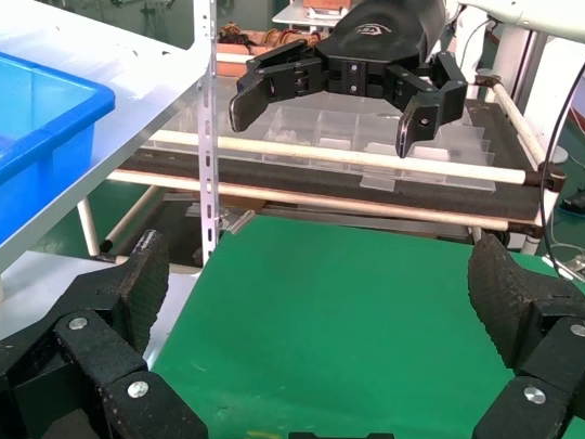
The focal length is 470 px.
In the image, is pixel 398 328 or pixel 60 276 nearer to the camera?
pixel 398 328

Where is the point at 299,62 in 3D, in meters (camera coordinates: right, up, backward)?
(0.005, 0.113, -0.338)

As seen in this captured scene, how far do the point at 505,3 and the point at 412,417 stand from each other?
49.2 centimetres

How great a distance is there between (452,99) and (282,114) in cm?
98.9

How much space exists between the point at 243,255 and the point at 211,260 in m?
0.05

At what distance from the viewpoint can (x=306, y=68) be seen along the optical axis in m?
0.34

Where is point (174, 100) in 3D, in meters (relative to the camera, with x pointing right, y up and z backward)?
(-0.133, 0.135, -0.534)

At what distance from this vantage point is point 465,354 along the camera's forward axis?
617 mm

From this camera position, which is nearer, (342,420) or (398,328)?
(342,420)

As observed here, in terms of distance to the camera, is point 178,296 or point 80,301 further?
point 178,296

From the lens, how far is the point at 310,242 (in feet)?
2.65

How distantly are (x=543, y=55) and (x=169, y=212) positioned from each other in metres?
1.43

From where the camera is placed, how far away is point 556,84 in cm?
151.8

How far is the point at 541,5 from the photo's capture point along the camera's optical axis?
0.53 metres

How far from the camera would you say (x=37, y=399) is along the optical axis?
0.10 meters

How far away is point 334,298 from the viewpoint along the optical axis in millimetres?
696

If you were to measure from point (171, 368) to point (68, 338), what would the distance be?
0.50m

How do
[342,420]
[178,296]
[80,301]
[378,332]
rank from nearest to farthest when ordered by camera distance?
[80,301] → [342,420] → [378,332] → [178,296]

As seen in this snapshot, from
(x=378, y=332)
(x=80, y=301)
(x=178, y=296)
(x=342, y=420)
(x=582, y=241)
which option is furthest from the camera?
(x=582, y=241)

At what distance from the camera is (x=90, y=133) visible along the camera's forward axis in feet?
1.27

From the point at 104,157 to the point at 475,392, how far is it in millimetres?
495

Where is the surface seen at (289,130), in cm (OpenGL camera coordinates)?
(-0.7, 21.9, -116.5)

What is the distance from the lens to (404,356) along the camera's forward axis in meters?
0.61
